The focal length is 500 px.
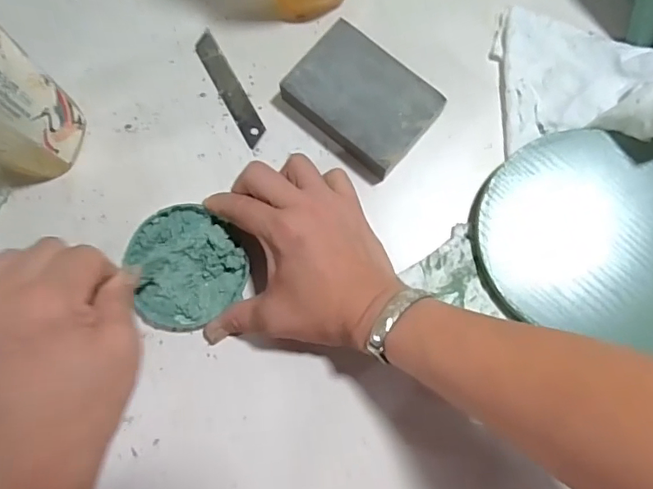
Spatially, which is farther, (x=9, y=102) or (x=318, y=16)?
(x=318, y=16)

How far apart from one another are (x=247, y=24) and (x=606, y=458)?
35.9 cm

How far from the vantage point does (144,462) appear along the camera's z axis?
320mm

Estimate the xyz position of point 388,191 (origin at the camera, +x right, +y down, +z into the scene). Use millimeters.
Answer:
(45, -38, 364)

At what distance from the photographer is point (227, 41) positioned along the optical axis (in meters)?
0.383

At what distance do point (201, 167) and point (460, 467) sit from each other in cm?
26.9

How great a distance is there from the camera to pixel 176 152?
1.194 ft

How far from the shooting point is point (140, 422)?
1.066ft

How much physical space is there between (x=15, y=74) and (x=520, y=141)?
0.330 meters

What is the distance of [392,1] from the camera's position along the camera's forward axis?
1.272 feet

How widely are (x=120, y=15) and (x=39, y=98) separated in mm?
127

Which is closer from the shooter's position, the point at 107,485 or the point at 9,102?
the point at 9,102

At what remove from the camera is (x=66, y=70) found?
365mm

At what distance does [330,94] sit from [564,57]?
181mm

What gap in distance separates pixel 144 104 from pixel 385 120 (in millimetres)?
176

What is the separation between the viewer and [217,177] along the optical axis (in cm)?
36.1

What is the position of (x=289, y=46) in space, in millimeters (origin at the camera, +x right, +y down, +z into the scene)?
(-29, -153, 385)

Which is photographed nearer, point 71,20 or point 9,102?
point 9,102

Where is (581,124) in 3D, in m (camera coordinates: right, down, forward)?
(0.180, -0.085, 0.359)

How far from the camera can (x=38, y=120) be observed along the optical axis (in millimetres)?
302

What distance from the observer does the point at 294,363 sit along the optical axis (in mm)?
337

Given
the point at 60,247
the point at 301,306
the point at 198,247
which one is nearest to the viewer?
the point at 60,247

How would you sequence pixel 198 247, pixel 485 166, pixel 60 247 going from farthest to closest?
1. pixel 485 166
2. pixel 198 247
3. pixel 60 247
